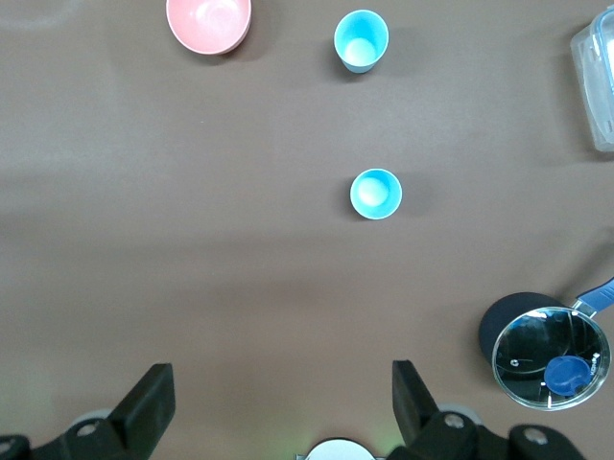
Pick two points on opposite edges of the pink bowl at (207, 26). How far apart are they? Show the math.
Actual size ≈ 12.4 cm
Edge pixels: (171, 27), (247, 27)
Apparent size = 247 - 171 = 76 px
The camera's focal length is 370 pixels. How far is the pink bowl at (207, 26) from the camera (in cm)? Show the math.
Depth = focal length * actual size / apparent size = 370 * 12.4 / 76 = 60.4 cm
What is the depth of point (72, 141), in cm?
68.7
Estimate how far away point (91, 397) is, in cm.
77.9
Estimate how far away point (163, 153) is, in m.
0.672
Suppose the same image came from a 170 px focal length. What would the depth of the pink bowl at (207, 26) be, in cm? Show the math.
Depth = focal length * actual size / apparent size = 170 * 12.4 / 76 = 27.7 cm
